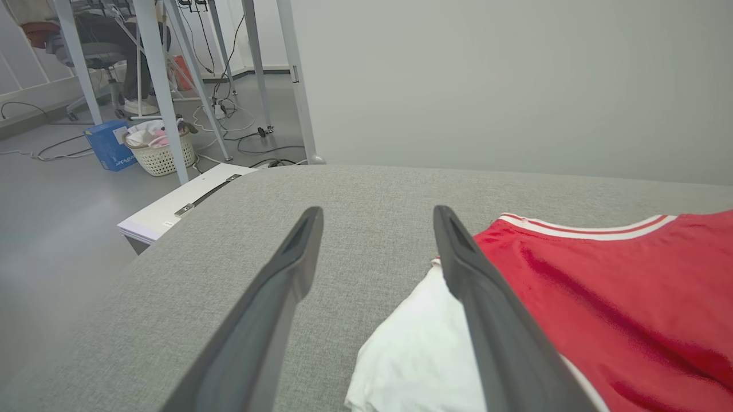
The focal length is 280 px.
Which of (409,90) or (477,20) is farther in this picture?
(409,90)

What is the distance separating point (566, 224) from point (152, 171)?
4.670ft

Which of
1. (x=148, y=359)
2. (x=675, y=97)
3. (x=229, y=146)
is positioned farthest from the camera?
(x=229, y=146)

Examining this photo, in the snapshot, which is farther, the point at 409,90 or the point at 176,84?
the point at 176,84

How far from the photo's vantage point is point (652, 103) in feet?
1.495

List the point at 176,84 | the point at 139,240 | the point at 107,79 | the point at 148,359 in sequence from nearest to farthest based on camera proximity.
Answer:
the point at 148,359, the point at 139,240, the point at 107,79, the point at 176,84

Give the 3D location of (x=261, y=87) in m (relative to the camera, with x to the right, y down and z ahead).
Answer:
(-0.527, -0.559, 1.418)

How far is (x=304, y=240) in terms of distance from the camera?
85 millimetres

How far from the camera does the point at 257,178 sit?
0.413m

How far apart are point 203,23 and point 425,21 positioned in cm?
237.7

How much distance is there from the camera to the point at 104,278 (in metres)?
0.756

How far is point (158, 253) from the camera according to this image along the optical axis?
29.0 cm

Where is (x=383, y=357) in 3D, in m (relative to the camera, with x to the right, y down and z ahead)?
(0.011, 0.102, 0.175)

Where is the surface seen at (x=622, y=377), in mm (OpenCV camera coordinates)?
(145, 102, 148)

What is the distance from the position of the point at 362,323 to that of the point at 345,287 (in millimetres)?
34

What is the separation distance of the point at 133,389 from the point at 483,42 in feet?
1.996

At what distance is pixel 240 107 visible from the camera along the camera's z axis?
199.9 centimetres

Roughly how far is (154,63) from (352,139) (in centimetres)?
65.7

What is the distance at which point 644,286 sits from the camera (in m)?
0.192

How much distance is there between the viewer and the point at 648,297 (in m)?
0.184

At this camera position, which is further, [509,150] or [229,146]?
[229,146]

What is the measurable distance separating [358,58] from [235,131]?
50.26 inches

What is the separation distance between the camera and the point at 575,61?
454mm
